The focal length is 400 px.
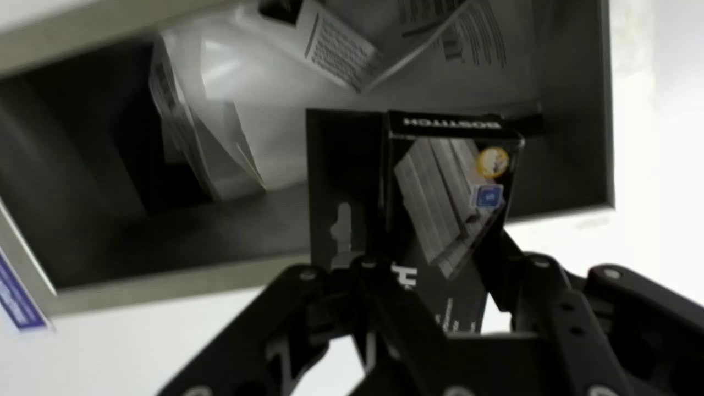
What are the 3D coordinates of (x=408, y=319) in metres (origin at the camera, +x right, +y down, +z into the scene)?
(0.012, 0.027, 0.092)

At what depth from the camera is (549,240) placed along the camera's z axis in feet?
0.66

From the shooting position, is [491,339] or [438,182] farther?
[438,182]

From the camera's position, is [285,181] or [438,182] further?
[285,181]

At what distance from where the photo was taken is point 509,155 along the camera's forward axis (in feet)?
0.41

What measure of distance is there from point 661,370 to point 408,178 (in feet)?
0.27

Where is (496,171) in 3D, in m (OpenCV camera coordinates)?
(0.045, -0.009, 0.128)

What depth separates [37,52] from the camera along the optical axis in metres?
0.20

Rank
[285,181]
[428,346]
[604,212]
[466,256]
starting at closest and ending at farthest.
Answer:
[428,346]
[466,256]
[604,212]
[285,181]

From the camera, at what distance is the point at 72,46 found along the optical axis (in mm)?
195

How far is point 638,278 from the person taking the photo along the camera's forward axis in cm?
11.6

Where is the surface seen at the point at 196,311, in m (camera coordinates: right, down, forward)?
(-0.132, 0.093, 0.336)

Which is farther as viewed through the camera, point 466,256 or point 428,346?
point 466,256

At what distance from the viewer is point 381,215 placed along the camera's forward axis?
0.14 metres

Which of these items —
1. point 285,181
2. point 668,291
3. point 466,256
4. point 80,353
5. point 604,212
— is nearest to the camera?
point 668,291

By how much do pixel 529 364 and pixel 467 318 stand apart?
7.1cm

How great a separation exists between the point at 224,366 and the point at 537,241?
16.7 cm

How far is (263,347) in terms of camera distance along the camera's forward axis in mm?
89

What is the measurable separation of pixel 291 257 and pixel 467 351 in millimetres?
146

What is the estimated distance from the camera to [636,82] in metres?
0.17

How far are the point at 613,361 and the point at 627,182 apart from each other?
13.7cm

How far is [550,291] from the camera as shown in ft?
0.34

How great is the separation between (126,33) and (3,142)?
0.386 feet
